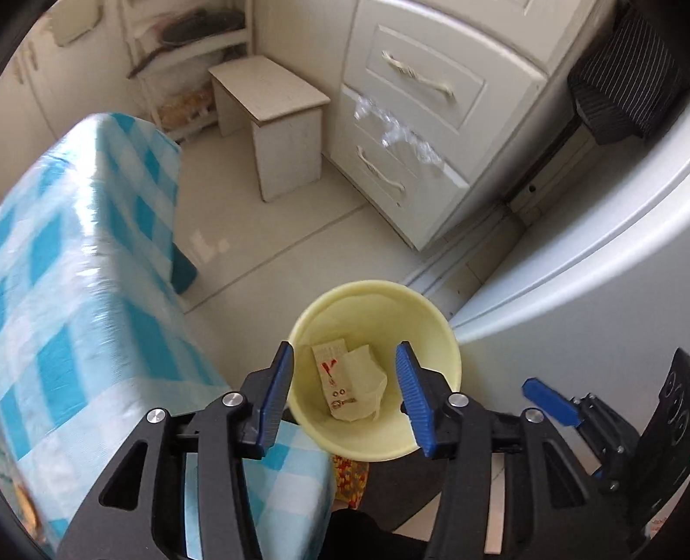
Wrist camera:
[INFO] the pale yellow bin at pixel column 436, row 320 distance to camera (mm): 326
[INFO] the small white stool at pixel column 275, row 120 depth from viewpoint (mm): 443
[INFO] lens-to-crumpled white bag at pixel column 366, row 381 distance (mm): 493
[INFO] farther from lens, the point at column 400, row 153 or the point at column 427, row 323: point at column 400, row 153
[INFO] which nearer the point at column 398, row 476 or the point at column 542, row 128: point at column 542, row 128
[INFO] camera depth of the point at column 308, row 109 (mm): 476
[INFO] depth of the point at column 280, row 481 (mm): 181
